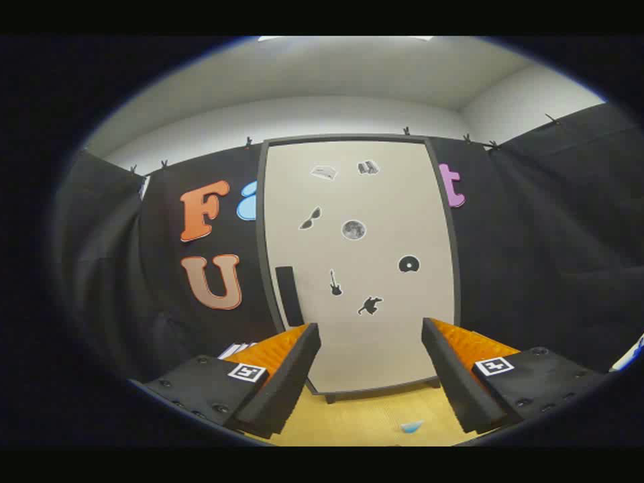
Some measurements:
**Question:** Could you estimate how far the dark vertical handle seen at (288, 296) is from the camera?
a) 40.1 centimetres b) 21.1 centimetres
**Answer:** a)

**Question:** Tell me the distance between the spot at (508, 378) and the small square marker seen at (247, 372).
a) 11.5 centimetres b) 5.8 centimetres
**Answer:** a)

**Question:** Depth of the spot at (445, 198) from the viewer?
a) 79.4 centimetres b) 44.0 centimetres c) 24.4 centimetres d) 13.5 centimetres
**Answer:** b)

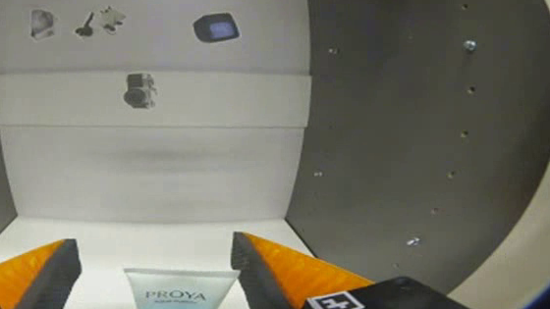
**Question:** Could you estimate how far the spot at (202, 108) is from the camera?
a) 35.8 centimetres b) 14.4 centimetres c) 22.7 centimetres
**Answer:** a)

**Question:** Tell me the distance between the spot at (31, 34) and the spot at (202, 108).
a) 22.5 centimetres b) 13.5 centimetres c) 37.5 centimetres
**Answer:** a)

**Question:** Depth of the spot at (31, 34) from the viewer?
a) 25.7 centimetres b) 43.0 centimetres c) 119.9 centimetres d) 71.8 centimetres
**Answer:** a)

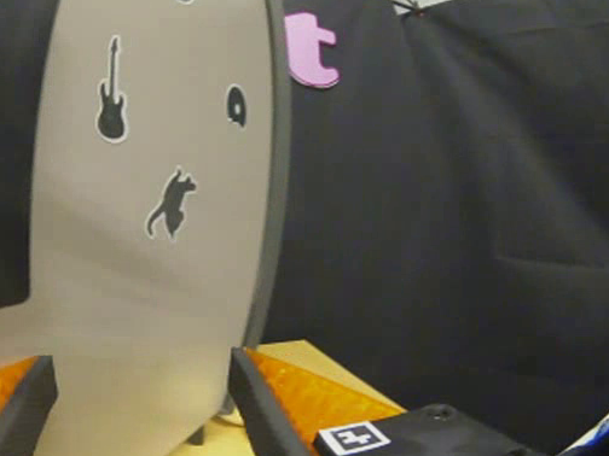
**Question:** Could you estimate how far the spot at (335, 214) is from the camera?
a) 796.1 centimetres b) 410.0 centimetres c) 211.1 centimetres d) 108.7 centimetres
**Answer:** d)

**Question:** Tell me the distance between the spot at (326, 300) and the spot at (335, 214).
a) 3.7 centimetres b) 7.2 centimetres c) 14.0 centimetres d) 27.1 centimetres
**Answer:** d)

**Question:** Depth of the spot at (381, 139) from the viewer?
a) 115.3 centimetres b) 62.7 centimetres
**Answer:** a)

